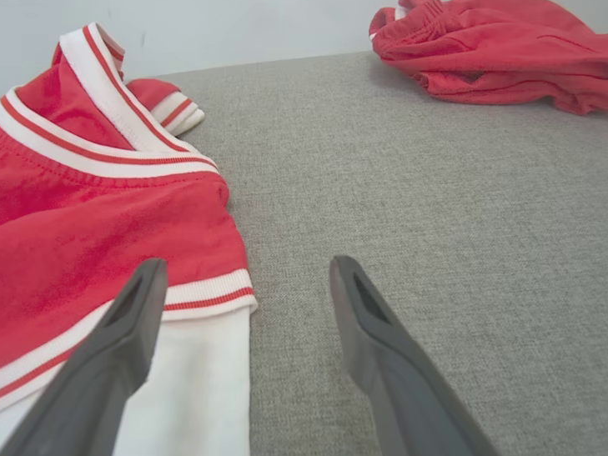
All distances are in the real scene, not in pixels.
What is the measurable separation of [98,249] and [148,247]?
0.02 m

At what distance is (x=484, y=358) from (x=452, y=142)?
0.14 m

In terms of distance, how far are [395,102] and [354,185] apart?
10.5 centimetres

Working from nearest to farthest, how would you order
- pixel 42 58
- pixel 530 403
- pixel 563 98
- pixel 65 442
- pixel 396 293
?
pixel 65 442 < pixel 530 403 < pixel 396 293 < pixel 563 98 < pixel 42 58

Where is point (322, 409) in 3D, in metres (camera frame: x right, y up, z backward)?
(0.006, -0.059, -0.129)

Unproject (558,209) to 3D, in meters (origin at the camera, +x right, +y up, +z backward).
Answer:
(0.119, 0.008, -0.200)

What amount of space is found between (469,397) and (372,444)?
0.04 meters

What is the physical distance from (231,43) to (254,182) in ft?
1.32

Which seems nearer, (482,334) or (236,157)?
(482,334)

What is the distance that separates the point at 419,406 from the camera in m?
0.07

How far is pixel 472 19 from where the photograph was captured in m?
0.31

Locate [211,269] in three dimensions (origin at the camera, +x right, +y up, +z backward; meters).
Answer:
(-0.037, -0.017, -0.159)

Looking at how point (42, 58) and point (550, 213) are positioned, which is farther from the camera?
point (42, 58)

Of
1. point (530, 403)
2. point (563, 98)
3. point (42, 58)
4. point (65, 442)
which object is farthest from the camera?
point (42, 58)

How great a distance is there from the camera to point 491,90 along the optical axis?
0.28m

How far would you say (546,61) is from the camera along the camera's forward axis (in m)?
0.26

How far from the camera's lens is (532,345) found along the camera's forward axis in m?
0.15

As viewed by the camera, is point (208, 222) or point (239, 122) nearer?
point (208, 222)

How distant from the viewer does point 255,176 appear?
0.22 meters

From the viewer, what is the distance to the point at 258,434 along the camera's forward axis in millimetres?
124

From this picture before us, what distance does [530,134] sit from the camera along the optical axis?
252mm

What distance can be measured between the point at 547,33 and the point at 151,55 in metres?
0.46

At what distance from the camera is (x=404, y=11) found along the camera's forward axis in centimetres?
33.2
